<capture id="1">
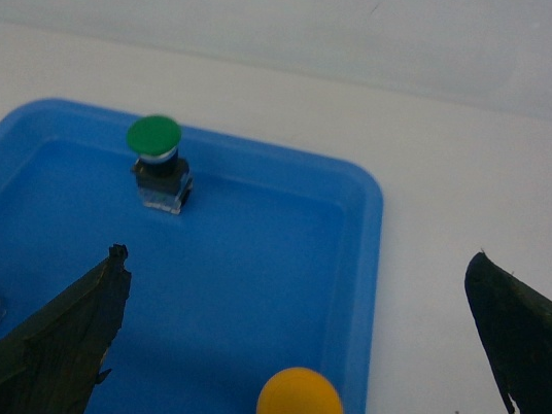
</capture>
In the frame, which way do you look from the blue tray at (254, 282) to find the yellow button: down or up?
Down
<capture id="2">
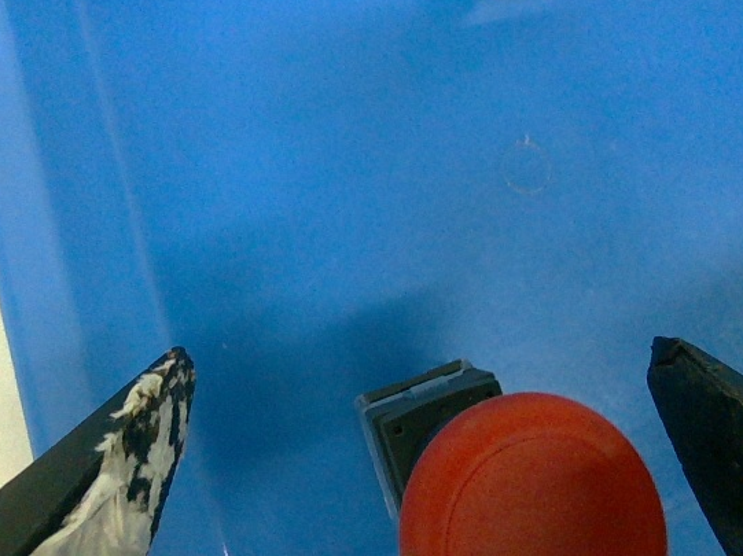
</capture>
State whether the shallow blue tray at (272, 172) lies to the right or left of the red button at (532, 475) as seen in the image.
Left
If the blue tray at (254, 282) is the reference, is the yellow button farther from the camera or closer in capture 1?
Closer
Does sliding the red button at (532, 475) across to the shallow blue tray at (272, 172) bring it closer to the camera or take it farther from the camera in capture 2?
Farther
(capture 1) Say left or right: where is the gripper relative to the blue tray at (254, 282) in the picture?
Right
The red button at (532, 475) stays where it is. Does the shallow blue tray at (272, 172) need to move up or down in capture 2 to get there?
Down
